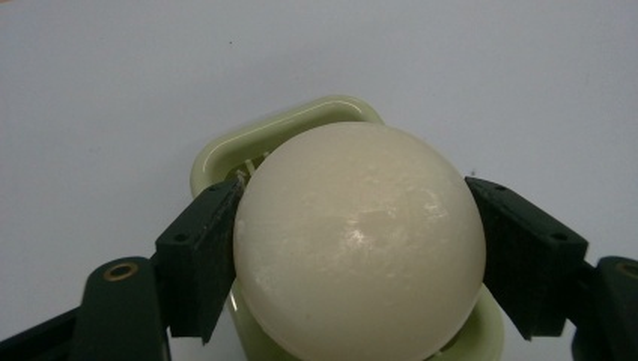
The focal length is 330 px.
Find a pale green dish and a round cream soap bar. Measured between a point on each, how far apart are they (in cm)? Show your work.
Pale green dish: pixel (233, 154), depth ~ 14.0 cm
Round cream soap bar: pixel (360, 241), depth ~ 7.2 cm
Offset across the image ~ 5.2 cm
Depth offset = 14.0 - 7.2 = 6.8 cm
Distance = sqrt(offset across the image**2 + depth offset**2) = sqrt(5.2**2 + 6.8**2) = 8.6 cm
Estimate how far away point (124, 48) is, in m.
0.199
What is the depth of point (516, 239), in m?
0.074
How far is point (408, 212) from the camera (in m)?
0.075
